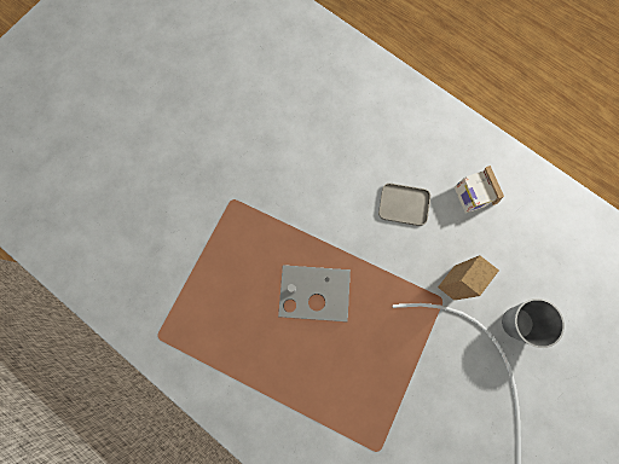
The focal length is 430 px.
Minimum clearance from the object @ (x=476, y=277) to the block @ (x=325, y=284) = 0.167 m
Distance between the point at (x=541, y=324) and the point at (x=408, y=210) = 0.310 m
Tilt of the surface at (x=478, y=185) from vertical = 90°
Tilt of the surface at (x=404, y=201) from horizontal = 0°
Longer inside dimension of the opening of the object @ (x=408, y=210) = 0.090 m
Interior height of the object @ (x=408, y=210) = 0.008 m
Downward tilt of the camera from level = 78°
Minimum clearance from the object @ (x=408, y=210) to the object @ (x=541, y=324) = 0.214 m
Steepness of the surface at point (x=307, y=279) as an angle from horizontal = 0°
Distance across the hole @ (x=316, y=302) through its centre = 0.031 m
